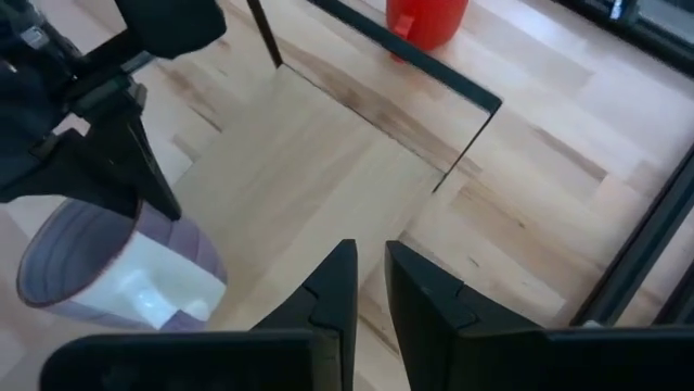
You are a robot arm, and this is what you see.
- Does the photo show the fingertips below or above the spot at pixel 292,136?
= Below.
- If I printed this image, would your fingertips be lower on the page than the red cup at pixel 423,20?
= Yes.
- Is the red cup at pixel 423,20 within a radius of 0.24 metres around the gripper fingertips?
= No.
